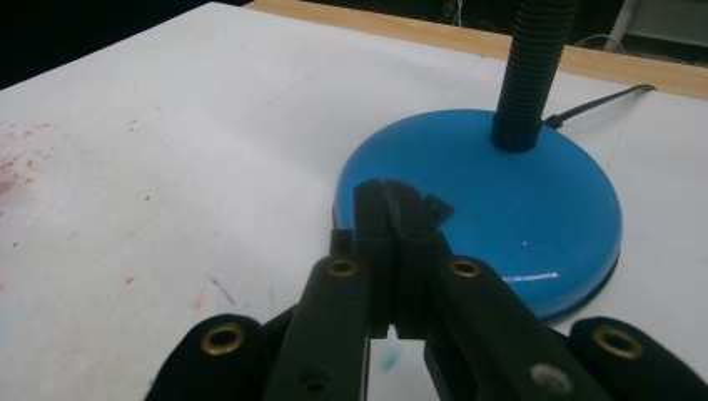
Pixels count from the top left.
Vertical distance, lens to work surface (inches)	6.0
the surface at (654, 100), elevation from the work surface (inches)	0.0
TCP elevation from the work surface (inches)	2.7
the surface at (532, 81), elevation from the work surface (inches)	2.6
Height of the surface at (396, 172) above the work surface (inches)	1.0
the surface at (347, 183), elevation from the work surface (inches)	1.0
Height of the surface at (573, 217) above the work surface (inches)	1.0
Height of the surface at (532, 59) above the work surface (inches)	3.0
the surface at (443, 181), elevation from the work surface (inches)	1.1
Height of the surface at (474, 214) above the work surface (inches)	1.0
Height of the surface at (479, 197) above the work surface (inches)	1.0
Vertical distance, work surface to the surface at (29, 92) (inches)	0.0
